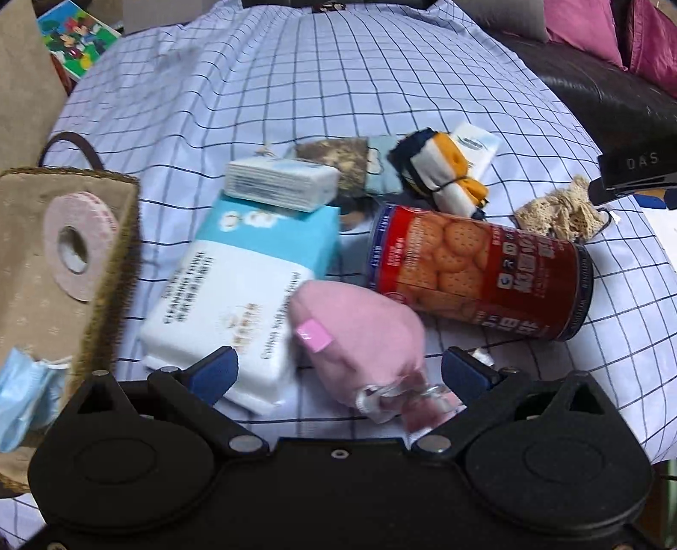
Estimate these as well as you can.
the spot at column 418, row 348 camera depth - 163 mm
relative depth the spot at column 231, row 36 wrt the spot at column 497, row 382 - 310 mm
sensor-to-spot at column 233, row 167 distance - 216 mm
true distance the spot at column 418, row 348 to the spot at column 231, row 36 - 537 mm
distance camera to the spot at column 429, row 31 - 517 mm
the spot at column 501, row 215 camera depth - 266 mm
